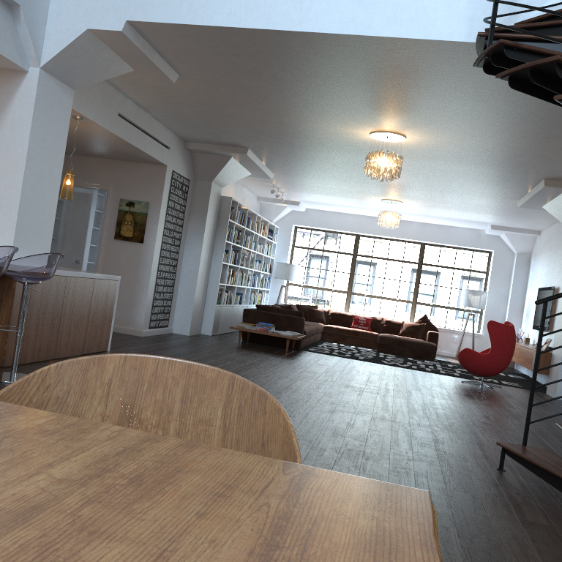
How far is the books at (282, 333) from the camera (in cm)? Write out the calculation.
Edge pixels: (269, 332), (294, 333)
Real size ≈ 40.6 cm
Size in the image = √((294 - 269)² + (333 - 332)²) = 25 px
Focal length ≈ 650 px
Distance from the camera = focal length · real size / size in the image = 650 · 40.6 / 25 = 1055.6 cm
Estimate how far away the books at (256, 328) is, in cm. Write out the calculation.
Edge pixels: (244, 327), (269, 329)
Real size ≈ 39.3 cm
Size in the image = √((269 - 244)² + (329 - 327)²) = 25 px
Distance from the camera = focal length · real size / size in the image = 650 · 39.3 / 25 = 1021.8 cm
